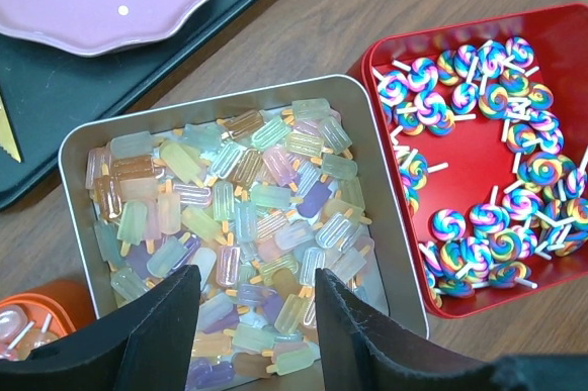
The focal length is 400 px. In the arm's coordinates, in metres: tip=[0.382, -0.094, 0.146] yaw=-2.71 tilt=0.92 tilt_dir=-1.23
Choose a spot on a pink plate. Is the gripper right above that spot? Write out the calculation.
Pink plate: at (88, 10)
Spot straight below the gripper: (240, 259)
Gap right in the picture ~ -0.104 m
Gap up in the picture ~ 0.164 m
Picture right, in the arm's axes = (cos(yaw), sin(yaw)) = (cos(-2.71), sin(-2.71)) = (-0.908, -0.418)
Picture up, in the arm's axes = (-sin(yaw), cos(yaw)) = (0.418, -0.908)
Move = gap right * picture right + gap up * picture up = -0.104 * (-0.908, -0.418) + 0.164 * (0.418, -0.908) = (0.163, -0.105) m
Target = tip + move = (0.382, -0.094) + (0.163, -0.105) = (0.545, -0.199) m
Distance to move = sqrt(0.163**2 + (-0.105)**2) = 0.194 m
Lined up (within 0.02 m)? 0.194 >= 0.02, so no
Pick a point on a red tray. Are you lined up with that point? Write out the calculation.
Red tray: at (561, 32)
Spot straight below the gripper: (240, 259)
Gap right in the picture ~ 0.239 m
Gap up in the picture ~ 0.173 m
Picture right, in the arm's axes = (cos(yaw), sin(yaw)) = (cos(-2.71), sin(-2.71)) = (-0.908, -0.418)
Picture up, in the arm's axes = (-sin(yaw), cos(yaw)) = (0.418, -0.908)
Move = gap right * picture right + gap up * picture up = 0.239 * (-0.908, -0.418) + 0.173 * (0.418, -0.908) = (-0.145, -0.257) m
Target = tip + move = (0.382, -0.094) + (-0.145, -0.257) = (0.237, -0.351) m
Distance to move = sqrt((-0.145)**2 + (-0.257)**2) = 0.295 m
Lined up (within 0.02 m)? 0.295 >= 0.02, so no
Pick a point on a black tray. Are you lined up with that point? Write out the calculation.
Black tray: at (55, 91)
Spot straight below the gripper: (240, 259)
Gap right in the picture ~ -0.126 m
Gap up in the picture ~ 0.112 m
Picture right, in the arm's axes = (cos(yaw), sin(yaw)) = (cos(-2.71), sin(-2.71)) = (-0.908, -0.418)
Picture up, in the arm's axes = (-sin(yaw), cos(yaw)) = (0.418, -0.908)
Move = gap right * picture right + gap up * picture up = -0.126 * (-0.908, -0.418) + 0.112 * (0.418, -0.908) = (0.161, -0.049) m
Target = tip + move = (0.382, -0.094) + (0.161, -0.049) = (0.543, -0.143) m
Distance to move = sqrt(0.161**2 + (-0.049)**2) = 0.168 m
Lined up (within 0.02 m)? 0.168 >= 0.02, so no
